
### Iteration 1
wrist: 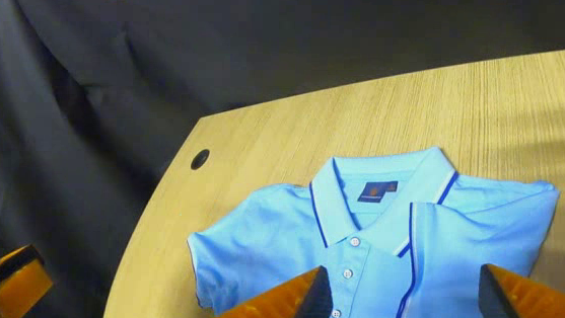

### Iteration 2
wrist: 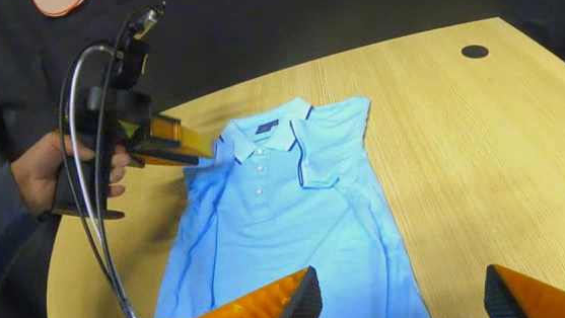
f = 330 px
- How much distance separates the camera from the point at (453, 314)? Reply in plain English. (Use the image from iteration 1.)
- Roughly 193 millimetres.
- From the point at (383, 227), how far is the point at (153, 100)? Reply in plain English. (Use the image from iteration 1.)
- Around 658 millimetres.
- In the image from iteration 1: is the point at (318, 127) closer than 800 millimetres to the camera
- yes
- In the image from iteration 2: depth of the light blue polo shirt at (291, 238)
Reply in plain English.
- 359 millimetres from the camera.
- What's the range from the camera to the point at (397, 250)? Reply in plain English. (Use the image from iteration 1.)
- It's roughly 261 millimetres from the lens.
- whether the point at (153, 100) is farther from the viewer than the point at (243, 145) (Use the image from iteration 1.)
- yes
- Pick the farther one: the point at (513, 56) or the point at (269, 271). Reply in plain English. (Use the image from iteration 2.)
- The point at (513, 56) sits farther back.
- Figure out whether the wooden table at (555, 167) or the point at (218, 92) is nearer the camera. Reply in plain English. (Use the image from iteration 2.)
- Should be the wooden table at (555, 167).
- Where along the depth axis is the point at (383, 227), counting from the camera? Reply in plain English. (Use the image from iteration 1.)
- About 281 millimetres.
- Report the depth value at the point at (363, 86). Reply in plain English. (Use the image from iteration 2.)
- Approximately 521 millimetres.
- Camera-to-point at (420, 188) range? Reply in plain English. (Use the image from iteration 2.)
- Estimated at 337 millimetres.
